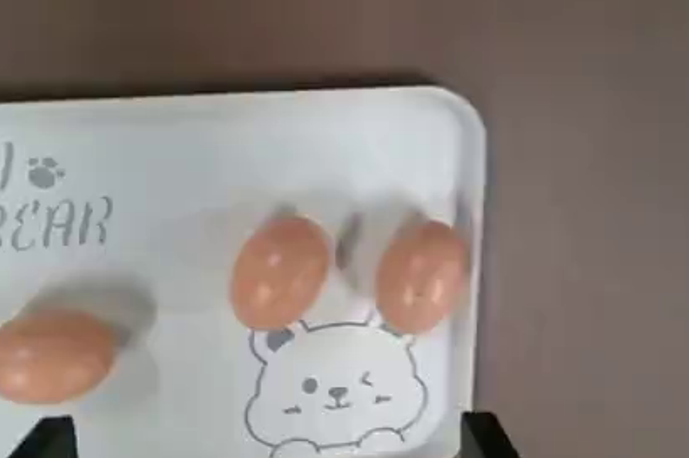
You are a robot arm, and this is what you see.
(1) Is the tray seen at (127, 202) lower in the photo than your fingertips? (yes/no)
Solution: No.
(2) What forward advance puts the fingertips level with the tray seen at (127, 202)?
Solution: 6.3 inches along the approach axis.
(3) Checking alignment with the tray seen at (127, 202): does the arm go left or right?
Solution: My answer: left.
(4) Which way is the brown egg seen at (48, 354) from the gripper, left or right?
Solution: Confirmed: left.
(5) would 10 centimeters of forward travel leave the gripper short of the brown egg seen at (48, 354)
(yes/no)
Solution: Yes
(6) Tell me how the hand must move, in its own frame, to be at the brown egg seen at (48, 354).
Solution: You'd move 4.4 inches left, 1.5 inches down and 5.5 inches forward.
